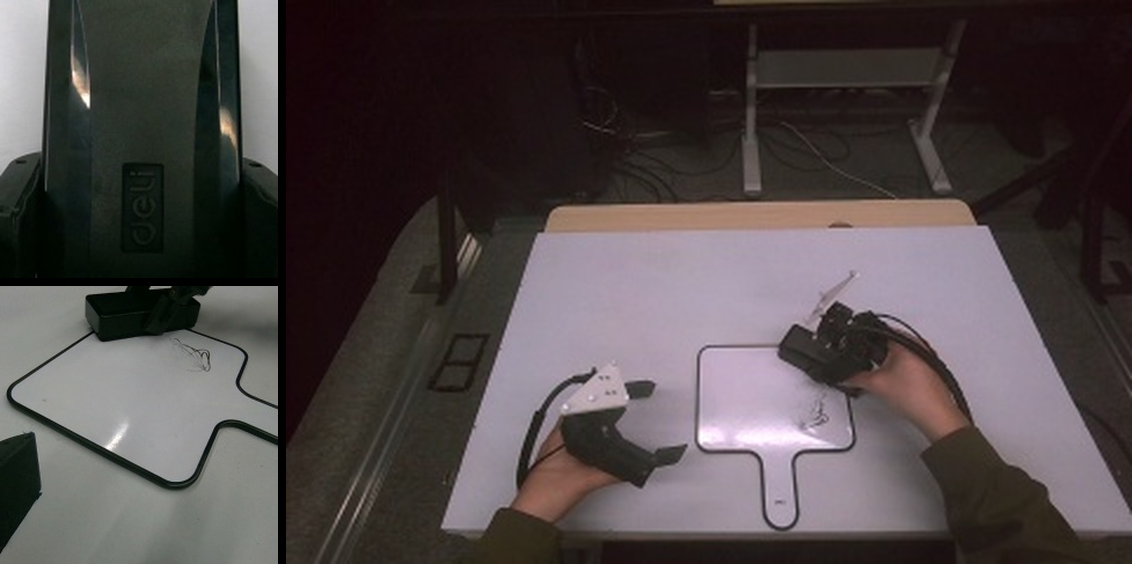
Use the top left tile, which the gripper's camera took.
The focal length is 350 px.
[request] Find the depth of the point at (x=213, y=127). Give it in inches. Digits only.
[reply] 3.1
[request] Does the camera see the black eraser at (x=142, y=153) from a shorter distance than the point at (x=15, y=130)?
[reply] yes
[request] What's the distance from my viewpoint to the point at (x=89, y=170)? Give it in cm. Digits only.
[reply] 7.3
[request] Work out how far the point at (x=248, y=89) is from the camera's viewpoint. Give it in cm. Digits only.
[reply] 13.1
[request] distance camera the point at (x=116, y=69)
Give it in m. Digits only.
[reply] 0.077
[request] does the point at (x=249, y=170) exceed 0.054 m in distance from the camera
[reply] yes
